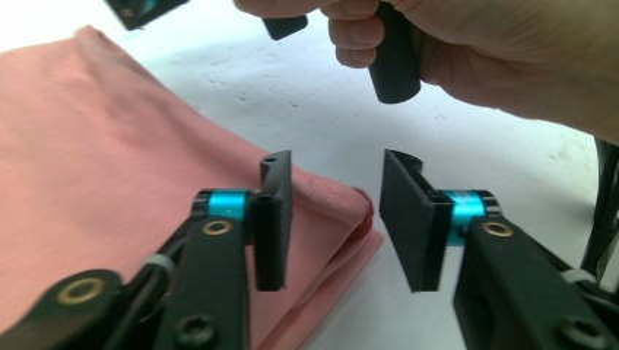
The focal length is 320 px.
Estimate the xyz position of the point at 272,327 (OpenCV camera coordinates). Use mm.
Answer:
(-14, 56, 117)

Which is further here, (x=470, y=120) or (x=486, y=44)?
(x=470, y=120)

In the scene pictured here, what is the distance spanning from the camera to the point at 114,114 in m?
0.174

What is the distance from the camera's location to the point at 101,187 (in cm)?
14.3

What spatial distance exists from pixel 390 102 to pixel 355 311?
0.109m

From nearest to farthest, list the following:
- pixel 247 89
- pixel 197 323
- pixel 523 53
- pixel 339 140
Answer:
pixel 197 323 → pixel 523 53 → pixel 339 140 → pixel 247 89

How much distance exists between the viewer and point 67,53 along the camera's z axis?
0.205 meters

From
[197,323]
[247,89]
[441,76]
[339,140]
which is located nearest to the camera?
[197,323]

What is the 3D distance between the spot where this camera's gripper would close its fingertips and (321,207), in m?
0.026

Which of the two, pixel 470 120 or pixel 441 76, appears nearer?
pixel 441 76

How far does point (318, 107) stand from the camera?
20.5 centimetres

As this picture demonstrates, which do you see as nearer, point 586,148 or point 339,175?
point 339,175

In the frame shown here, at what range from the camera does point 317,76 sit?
228 millimetres

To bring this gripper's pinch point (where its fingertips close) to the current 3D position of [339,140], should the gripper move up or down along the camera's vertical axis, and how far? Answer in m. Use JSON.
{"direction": "up", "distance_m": 0.028}

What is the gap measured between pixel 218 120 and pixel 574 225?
8.02 inches

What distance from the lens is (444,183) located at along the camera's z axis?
17.5 cm

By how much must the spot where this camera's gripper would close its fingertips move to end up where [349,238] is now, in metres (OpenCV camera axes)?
(0.007, 0.019, 0.019)

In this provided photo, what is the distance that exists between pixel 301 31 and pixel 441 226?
238mm

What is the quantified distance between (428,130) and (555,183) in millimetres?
79

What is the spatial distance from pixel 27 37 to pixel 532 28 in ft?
0.949

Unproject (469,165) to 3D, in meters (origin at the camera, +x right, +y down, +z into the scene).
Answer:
(0.094, -0.006, 0.187)

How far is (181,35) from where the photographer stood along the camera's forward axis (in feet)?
0.792

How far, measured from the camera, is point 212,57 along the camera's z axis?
0.227 meters

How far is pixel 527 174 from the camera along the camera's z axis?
0.188m

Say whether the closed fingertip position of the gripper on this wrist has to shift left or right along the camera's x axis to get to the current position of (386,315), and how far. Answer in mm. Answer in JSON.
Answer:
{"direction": "right", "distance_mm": 20}

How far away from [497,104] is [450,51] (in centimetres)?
3.1

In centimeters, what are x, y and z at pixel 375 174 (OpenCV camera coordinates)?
(3.6, 0.0, 17.3)
